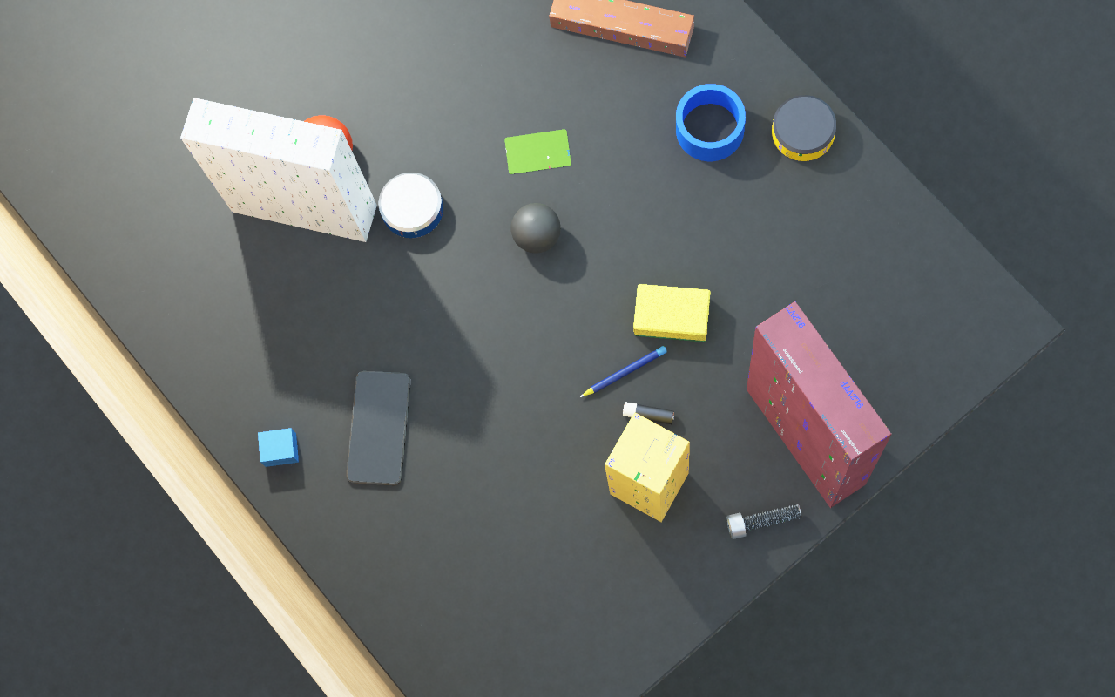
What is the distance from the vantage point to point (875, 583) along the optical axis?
3.19 meters

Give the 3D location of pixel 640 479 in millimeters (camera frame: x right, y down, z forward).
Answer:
(99, 156, 2177)

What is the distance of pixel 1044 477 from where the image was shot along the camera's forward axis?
3.22 meters

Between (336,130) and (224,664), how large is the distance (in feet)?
4.35

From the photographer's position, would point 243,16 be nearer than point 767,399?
No

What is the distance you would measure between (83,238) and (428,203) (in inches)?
19.05

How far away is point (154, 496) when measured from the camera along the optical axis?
3.31 meters

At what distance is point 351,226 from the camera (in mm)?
2424

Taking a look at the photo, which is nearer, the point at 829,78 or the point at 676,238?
the point at 676,238

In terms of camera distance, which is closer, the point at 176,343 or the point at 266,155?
the point at 266,155

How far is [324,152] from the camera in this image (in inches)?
87.67

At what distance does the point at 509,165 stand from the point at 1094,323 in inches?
51.73

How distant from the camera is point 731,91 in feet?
8.05

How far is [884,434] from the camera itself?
206.3 cm

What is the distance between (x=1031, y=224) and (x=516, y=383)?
4.377 feet

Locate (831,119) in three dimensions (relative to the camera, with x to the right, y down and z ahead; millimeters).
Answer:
(368, -307, 2449)

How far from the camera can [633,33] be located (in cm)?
250.0
